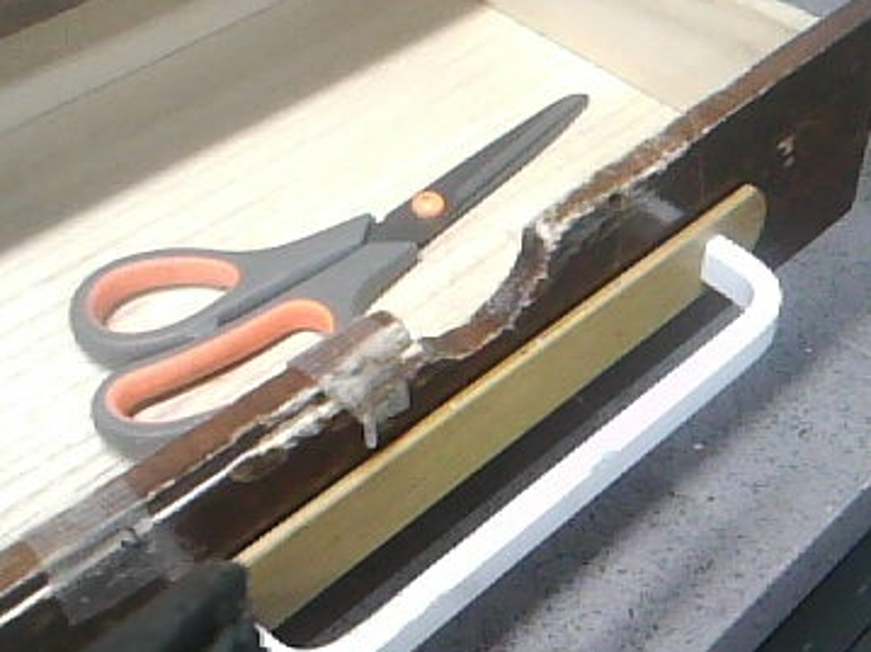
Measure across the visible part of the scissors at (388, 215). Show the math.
Real size ≈ 17.1 cm
Edges: (110, 366), (580, 113)
Size in the image = √((580 - 110)² + (366 - 113)²) = 534 px
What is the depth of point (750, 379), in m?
0.480
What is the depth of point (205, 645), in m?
0.098
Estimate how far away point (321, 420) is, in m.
0.236
